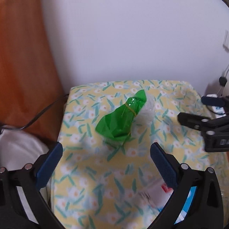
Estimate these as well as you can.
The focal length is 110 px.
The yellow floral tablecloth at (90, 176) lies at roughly 5.6 inches from the camera.
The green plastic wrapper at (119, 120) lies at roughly 5.5 inches from the camera.
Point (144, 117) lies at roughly 8.4 inches from the camera.
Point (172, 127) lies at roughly 7.9 inches from the camera.
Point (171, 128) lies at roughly 7.9 inches from the camera.
